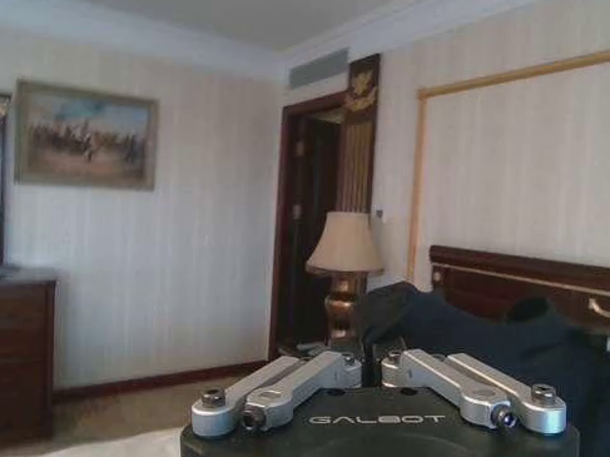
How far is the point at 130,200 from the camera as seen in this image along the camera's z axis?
3.37m

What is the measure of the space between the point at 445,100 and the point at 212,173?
185.2 centimetres

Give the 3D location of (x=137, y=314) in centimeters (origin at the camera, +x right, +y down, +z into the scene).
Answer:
(-114.4, 59.2, 344.3)

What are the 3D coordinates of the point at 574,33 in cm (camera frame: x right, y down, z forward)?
(106.6, -77.5, 187.8)

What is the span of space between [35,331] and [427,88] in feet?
8.01

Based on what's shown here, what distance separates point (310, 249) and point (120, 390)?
1.65 meters

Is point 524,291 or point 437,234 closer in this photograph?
point 524,291

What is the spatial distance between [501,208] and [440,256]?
0.38m

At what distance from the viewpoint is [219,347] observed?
3777 millimetres

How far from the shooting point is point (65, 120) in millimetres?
3123

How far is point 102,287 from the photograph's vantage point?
10.882ft

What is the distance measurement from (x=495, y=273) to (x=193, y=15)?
2.42 m

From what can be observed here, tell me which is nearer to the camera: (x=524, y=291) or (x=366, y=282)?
(x=524, y=291)

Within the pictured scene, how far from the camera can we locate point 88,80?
3.18 metres

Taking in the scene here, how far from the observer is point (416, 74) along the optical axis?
2.63m

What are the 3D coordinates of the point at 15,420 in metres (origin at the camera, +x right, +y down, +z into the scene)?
(-1.519, 1.010, 2.666)

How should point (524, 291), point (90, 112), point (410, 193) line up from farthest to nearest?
point (90, 112)
point (410, 193)
point (524, 291)

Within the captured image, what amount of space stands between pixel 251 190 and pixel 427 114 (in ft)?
5.54

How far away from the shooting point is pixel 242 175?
3784mm

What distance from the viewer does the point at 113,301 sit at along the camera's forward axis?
336.0 cm

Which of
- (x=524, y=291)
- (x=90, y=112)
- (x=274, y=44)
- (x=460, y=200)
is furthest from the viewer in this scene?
(x=274, y=44)

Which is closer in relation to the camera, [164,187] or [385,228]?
[385,228]

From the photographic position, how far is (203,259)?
3668 millimetres
